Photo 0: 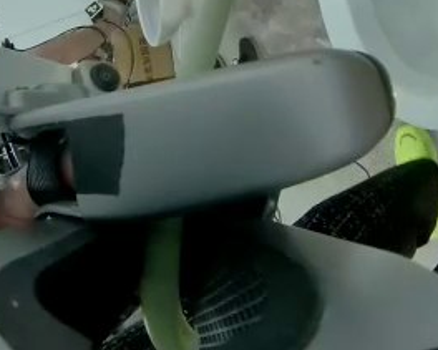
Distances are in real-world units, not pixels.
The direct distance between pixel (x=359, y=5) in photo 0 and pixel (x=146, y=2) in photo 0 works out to 1.003m.
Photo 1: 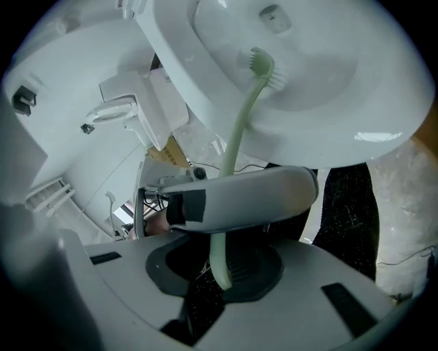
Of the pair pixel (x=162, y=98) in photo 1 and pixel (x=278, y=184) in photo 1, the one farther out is pixel (x=162, y=98) in photo 1.
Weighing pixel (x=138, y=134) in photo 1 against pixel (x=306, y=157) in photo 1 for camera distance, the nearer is pixel (x=306, y=157) in photo 1.
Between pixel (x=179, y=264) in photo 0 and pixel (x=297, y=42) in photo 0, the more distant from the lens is pixel (x=297, y=42) in photo 0.
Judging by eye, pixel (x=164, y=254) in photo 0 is 0.103m from the camera.
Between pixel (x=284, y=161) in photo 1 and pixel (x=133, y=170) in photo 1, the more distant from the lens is pixel (x=133, y=170) in photo 1.
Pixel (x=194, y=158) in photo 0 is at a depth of 0.057m.
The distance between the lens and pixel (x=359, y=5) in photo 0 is 0.322m.
